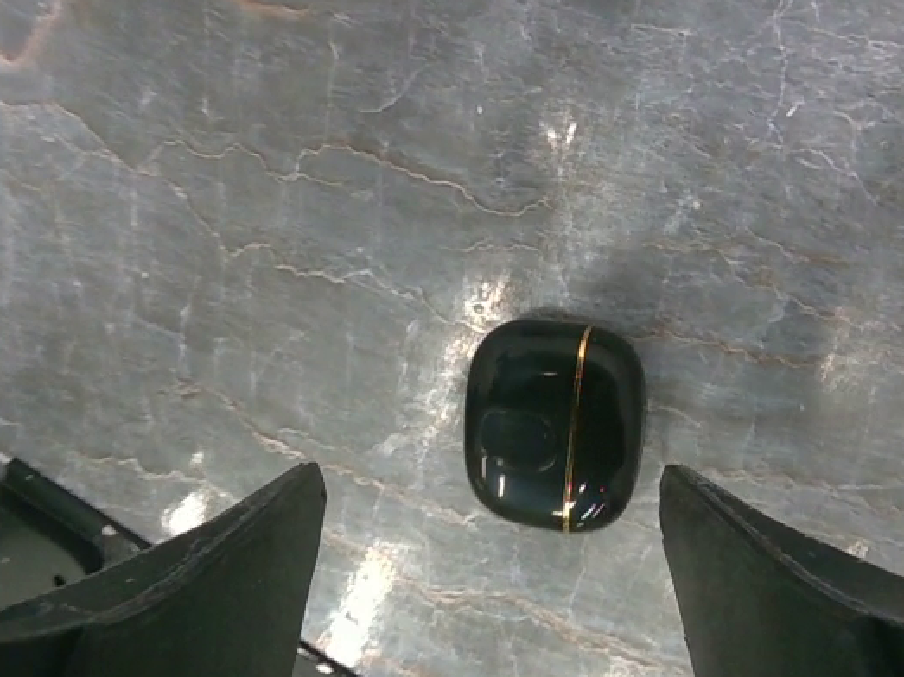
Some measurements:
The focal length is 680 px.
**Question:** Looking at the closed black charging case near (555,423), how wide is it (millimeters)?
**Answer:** Maybe 43 mm.

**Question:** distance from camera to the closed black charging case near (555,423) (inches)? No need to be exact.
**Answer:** Estimated at 6 in.

